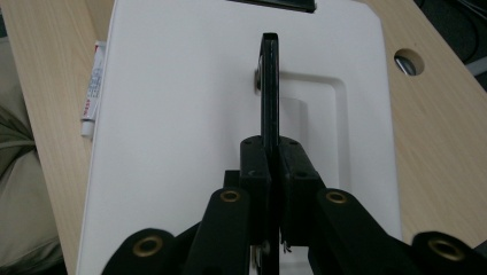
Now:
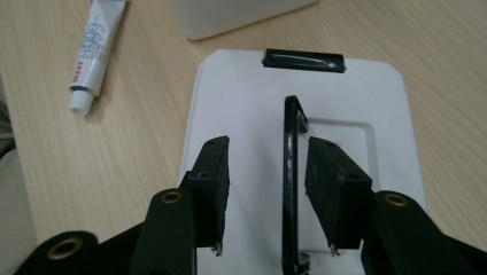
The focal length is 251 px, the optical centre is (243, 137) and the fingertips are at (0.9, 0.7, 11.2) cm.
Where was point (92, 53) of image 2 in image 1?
[97, 93]
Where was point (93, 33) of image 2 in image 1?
[98, 77]
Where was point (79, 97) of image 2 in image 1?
[87, 127]
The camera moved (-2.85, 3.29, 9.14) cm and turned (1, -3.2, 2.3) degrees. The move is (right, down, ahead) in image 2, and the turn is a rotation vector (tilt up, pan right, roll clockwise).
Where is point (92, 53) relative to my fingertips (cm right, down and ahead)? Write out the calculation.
Same point in image 1: (97, 93)
Lens distortion: small
Without the rotation = (97, 93) rotated by (-1, 3.2, -2.3) degrees = (114, 104)
Disparity in y = 104 - 53 = 51 px
Pixels from centre = 104 - 137 = -33 px
Depth = (focal length · move down - pixels from centre · move ahead) / disparity = (251 · 3.29 - (-33) · 9.14) / 51 = (825.79 - (-301.62)) / 51 = 1127.41 / 51 = 22.1 cm
Right of the camera ≈ -13.4 cm
Down from the camera ≈ -7.6 cm
From the fingertips = (right, down, depth) - fingertips = (-13.4, -7.6, 22.1) - (0.9, 0.7, 11.2) = (-14.3, -8.3, 10.9) cm
Would closing now pinch that exact spot? no
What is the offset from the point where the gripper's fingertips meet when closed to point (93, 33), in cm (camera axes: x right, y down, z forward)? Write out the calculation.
Same point in image 1: (98, 77)
Lens distortion: small
Without the rotation = (98, 77) rotated by (-1, 3.2, -2.3) degrees = (115, 89)
Disparity in y = 89 - 33 = 56 px
Pixels from centre = 89 - 137 = -48 px
Depth = (focal length · move down - pixels from centre · move ahead) / disparity = (251 · 3.29 - (-48) · 9.14) / 56 = (825.79 - (-438.72)) / 56 = 1264.51 / 56 = 22.6 cm
Right of the camera ≈ -13.7 cm
Down from the camera ≈ -9.4 cm
From the fingertips = (right, down, depth) - fingertips = (-13.7, -9.4, 22.6) - (0.9, 0.7, 11.2) = (-14.6, -10.1, 11.4) cm
Would closing now pinch that exact spot? no
